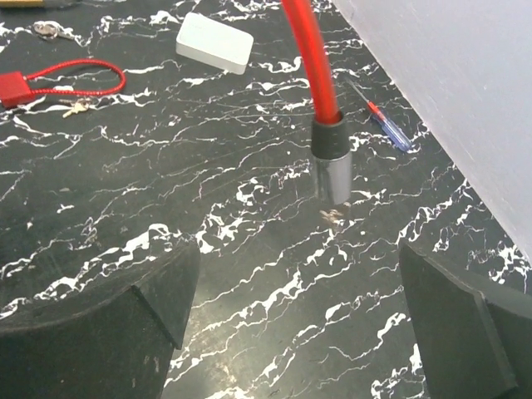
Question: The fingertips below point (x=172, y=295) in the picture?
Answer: No.

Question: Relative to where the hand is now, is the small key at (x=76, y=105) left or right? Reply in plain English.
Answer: The side of the gripper that the small key at (x=76, y=105) is on is the left.

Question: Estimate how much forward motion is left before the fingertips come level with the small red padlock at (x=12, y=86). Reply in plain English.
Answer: Depth-wise, along the approach, the small red padlock at (x=12, y=86) lies in front of the fingers by 11.1 in.

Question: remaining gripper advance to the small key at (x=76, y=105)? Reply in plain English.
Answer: The axial distance from the jaws to the small key at (x=76, y=105) is 11.5 in.

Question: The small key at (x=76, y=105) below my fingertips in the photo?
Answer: No.

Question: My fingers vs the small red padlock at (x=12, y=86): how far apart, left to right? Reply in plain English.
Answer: The horizontal offset in the image from the tool tip to the small red padlock at (x=12, y=86) is 12.7 in to the left.

